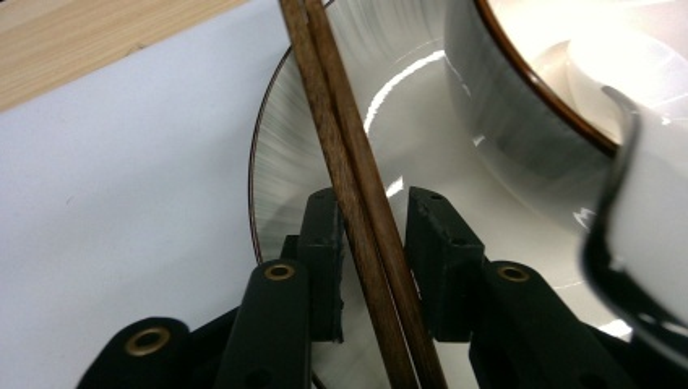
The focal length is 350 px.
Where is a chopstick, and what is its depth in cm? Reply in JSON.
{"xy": [354, 175], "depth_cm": 8.9}
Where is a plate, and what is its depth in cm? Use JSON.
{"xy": [388, 29], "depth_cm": 12.9}
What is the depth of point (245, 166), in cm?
13.6
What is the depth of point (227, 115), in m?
0.143
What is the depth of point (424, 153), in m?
0.128
